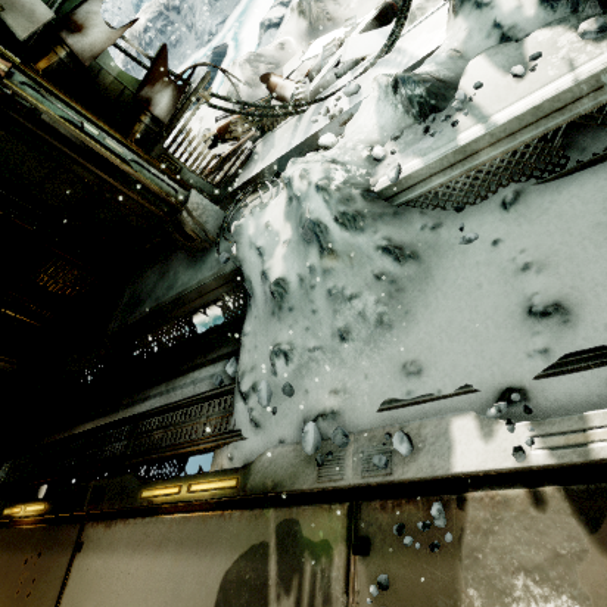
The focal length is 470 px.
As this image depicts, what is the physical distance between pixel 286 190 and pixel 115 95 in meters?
2.06

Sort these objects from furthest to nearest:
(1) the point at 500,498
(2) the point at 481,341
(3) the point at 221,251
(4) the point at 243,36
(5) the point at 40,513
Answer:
(4) the point at 243,36 > (5) the point at 40,513 > (3) the point at 221,251 > (2) the point at 481,341 > (1) the point at 500,498

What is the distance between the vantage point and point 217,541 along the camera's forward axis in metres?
3.48

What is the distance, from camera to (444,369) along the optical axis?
2.75m

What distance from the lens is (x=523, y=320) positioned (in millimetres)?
2505

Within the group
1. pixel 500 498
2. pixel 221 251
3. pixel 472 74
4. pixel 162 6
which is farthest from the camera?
pixel 162 6

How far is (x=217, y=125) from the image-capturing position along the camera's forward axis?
273 inches

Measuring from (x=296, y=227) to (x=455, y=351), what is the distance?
63.0 inches

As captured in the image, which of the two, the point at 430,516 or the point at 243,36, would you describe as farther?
the point at 243,36

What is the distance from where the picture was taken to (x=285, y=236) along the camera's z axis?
3.80m

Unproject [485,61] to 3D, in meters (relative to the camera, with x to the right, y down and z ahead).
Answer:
(1.24, -1.63, 3.18)

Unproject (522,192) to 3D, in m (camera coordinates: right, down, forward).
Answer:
(1.33, -0.67, 2.81)

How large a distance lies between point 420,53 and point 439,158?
1.29 m

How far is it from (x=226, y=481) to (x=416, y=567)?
1761mm

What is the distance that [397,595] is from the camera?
2358 mm

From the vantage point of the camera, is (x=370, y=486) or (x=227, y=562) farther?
(x=227, y=562)

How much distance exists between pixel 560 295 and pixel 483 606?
1560mm

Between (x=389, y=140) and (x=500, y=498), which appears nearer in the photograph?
(x=500, y=498)

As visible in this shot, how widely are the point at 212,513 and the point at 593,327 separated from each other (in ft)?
9.76

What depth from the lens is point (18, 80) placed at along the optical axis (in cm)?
395

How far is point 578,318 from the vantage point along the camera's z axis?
231 cm

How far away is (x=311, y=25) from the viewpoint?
21.8 ft

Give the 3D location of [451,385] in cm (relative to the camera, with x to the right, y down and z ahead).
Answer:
(86, 48, 267)
